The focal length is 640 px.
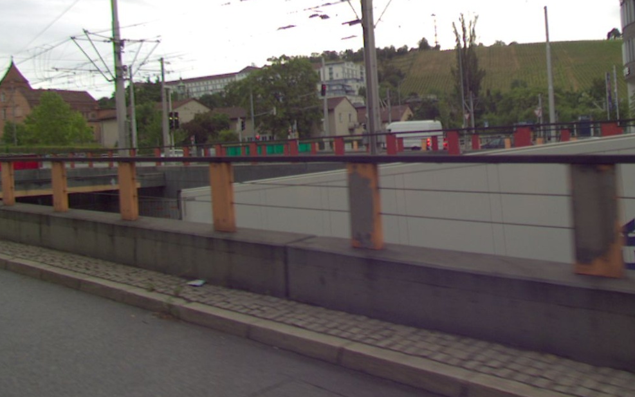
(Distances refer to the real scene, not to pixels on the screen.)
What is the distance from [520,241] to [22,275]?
290 inches

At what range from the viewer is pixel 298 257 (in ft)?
27.1

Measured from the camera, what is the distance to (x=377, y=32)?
23731 millimetres

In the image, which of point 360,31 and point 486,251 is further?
point 360,31

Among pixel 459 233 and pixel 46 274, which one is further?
pixel 46 274

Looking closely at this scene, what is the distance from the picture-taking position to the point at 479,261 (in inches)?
245

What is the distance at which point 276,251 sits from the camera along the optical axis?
8.53m

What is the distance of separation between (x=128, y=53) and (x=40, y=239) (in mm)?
31101

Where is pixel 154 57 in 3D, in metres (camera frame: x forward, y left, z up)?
(39.14, 9.60, 8.20)

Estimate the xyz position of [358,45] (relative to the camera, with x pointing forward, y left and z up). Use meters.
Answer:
(26.14, -1.70, 6.15)

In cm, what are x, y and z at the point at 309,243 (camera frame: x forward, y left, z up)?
(807, 7, -53)

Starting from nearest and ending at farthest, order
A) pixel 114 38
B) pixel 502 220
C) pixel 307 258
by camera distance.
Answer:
pixel 502 220 < pixel 307 258 < pixel 114 38

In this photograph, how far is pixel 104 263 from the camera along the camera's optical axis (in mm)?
8379

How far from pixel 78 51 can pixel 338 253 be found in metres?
33.4

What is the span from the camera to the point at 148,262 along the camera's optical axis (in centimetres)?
757

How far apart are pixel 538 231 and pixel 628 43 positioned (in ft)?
206

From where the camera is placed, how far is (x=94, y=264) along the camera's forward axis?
8.56 metres

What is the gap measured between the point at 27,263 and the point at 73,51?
29649 mm

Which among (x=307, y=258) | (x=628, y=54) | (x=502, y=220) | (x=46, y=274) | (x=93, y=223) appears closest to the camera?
(x=502, y=220)

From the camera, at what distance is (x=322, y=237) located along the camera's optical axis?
7931 millimetres

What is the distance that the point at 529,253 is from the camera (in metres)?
5.82

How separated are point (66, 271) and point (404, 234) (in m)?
4.83

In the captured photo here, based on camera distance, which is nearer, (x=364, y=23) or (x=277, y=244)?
(x=277, y=244)
